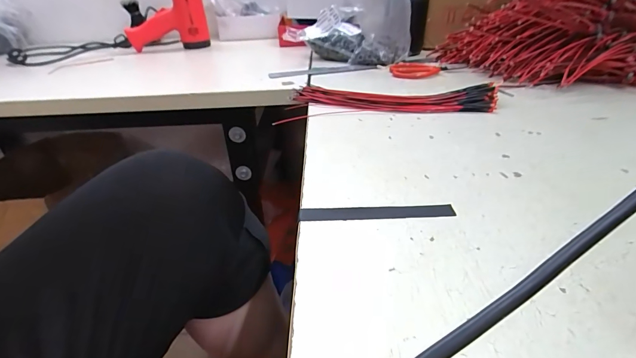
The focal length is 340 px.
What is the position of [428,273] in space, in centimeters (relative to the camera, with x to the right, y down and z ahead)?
(6.7, 5.7, 20.8)

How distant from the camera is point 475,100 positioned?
1.442 ft

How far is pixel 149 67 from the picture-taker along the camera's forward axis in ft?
2.811

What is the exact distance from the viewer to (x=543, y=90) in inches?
18.89

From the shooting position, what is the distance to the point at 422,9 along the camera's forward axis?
0.686 m

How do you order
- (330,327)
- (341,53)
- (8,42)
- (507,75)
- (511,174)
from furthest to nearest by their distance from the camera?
1. (8,42)
2. (341,53)
3. (507,75)
4. (511,174)
5. (330,327)

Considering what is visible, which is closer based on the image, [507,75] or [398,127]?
[398,127]

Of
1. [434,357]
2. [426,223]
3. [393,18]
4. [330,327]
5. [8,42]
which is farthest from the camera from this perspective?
[8,42]

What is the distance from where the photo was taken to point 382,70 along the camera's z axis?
624 mm

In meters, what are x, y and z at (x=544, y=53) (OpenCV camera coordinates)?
(0.335, -0.186, 0.509)

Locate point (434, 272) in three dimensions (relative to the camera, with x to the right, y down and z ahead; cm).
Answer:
(7.0, 5.7, 20.8)

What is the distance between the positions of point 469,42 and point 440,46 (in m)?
0.059

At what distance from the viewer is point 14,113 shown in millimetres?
561

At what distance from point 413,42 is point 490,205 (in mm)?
587

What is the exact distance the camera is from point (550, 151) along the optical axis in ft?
1.134

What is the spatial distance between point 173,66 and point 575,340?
0.912m

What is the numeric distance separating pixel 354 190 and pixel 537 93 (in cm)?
35.6

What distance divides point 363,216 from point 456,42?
1.757 feet

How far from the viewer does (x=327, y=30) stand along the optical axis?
25.02 inches

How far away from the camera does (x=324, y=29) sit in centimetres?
63.3

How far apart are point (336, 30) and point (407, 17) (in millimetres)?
139

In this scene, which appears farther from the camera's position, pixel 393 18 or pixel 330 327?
pixel 393 18

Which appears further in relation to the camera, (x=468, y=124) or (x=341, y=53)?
(x=341, y=53)
